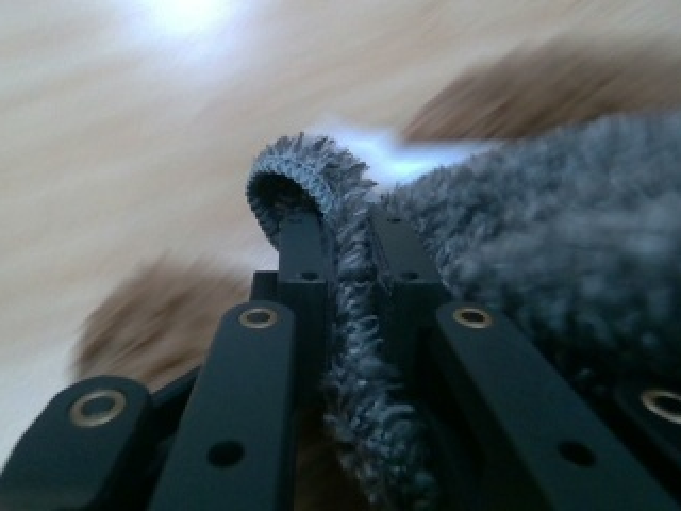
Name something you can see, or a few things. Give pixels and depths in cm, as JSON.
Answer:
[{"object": "grey cloth", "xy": [328, 213], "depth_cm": 11.8}]

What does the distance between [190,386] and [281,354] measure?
1.8 cm

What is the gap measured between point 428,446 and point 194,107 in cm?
18.2

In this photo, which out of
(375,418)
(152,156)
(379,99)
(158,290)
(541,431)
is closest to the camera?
(541,431)

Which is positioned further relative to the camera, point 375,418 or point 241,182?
point 241,182

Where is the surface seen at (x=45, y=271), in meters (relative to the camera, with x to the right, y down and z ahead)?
(-0.112, 0.006, 0.167)

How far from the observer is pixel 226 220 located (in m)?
0.186

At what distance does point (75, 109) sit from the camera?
0.197 meters

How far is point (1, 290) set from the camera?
162mm

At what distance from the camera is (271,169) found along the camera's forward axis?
0.125 metres

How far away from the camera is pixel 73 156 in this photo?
188mm

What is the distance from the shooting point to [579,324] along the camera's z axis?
0.084 m

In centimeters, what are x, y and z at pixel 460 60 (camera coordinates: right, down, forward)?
(6.1, -10.0, 24.0)

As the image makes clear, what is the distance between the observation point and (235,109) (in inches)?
8.22

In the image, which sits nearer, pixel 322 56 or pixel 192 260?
pixel 192 260

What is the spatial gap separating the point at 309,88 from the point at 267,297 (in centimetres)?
15.3

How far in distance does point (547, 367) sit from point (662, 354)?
0.078 ft

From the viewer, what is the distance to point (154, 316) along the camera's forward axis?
165 millimetres
